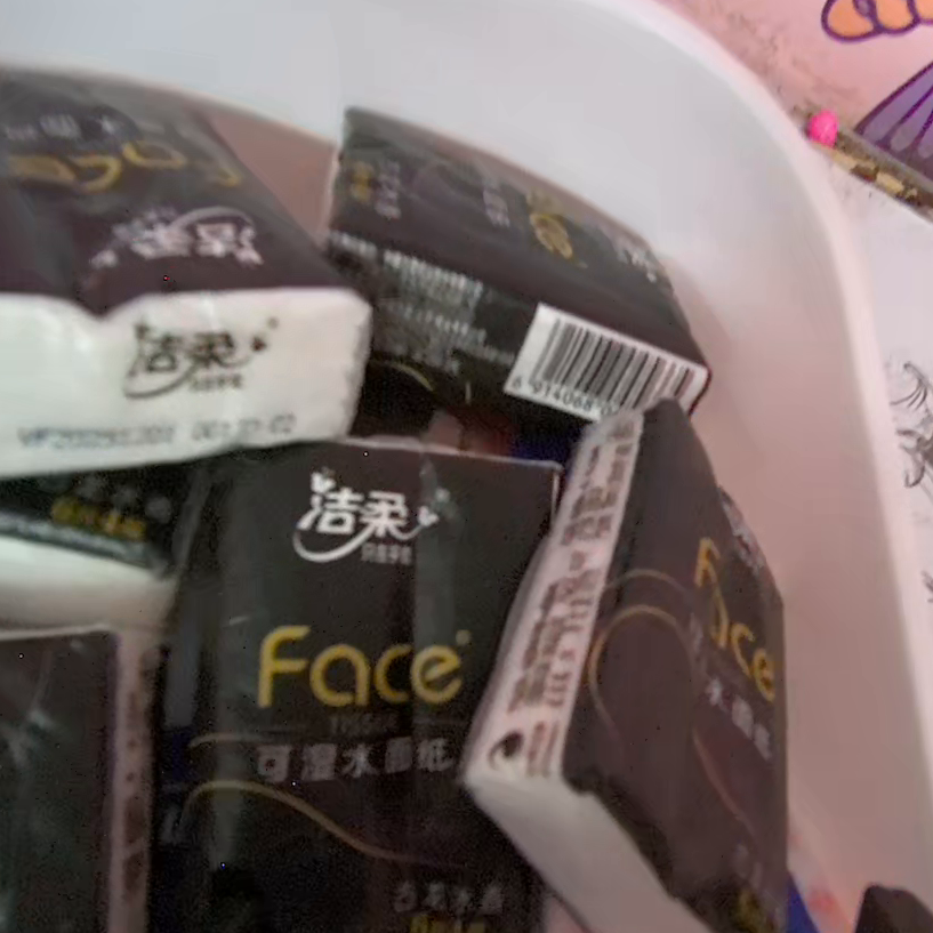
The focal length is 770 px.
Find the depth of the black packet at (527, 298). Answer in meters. 0.113 m
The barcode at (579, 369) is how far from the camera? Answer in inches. 4.7 in
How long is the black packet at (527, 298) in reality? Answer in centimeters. 6.1 cm
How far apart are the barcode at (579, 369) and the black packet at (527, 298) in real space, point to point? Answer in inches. 0.5 in
